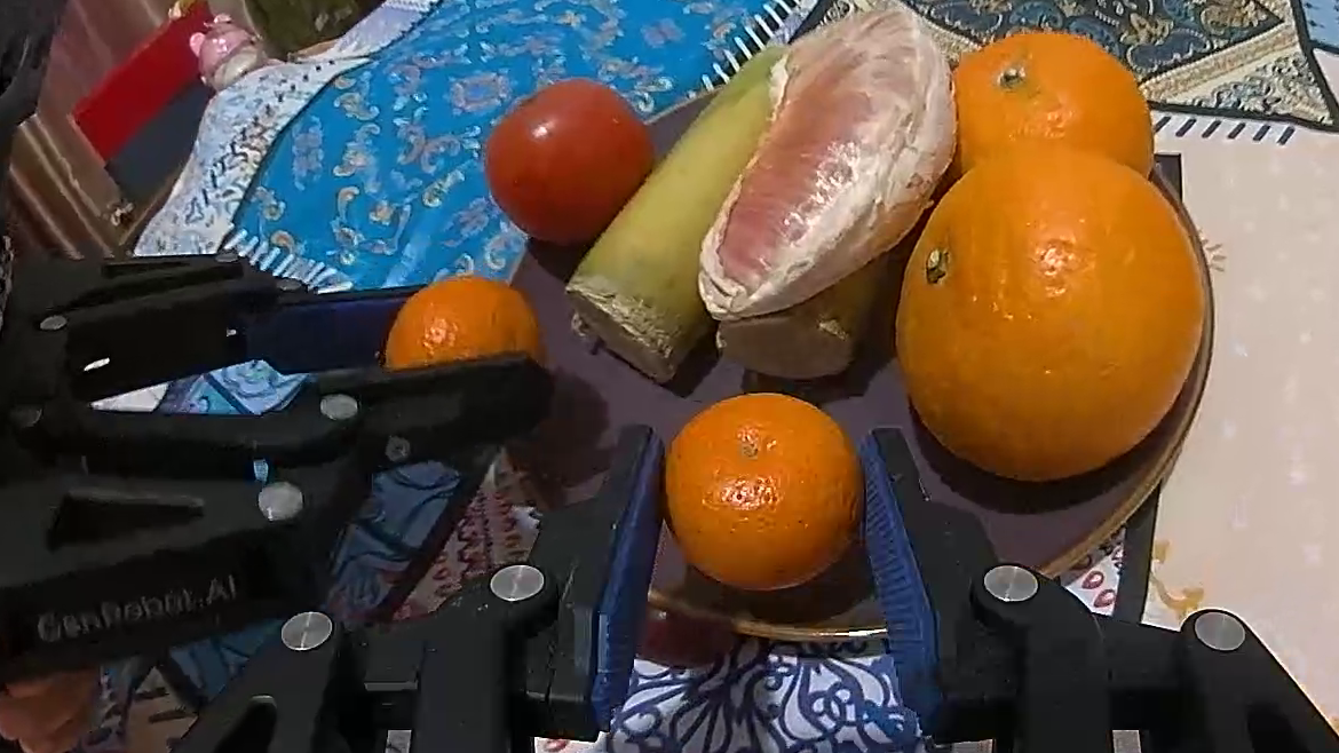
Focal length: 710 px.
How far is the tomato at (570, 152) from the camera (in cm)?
20.3
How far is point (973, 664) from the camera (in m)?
0.068
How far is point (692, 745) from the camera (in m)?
0.126
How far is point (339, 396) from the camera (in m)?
0.108
